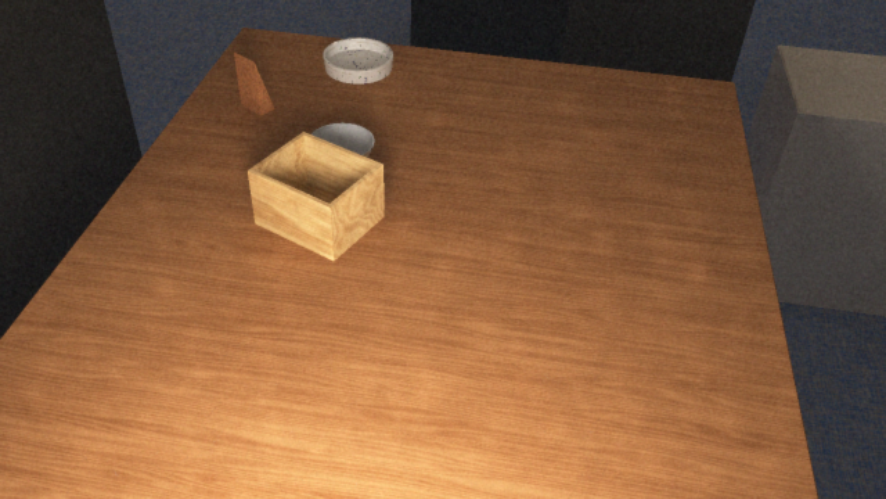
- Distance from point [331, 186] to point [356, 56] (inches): 14.1
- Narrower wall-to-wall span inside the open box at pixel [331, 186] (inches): 3.5
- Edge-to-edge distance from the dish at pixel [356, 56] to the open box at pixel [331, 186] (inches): 10.0
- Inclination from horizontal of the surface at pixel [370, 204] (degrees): 90
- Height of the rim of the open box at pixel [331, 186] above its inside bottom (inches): 2.8
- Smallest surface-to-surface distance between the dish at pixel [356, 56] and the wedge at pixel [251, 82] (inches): 4.6
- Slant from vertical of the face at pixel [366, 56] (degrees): 88
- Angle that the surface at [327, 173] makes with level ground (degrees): 90
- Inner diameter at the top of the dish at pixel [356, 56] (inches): 3.9
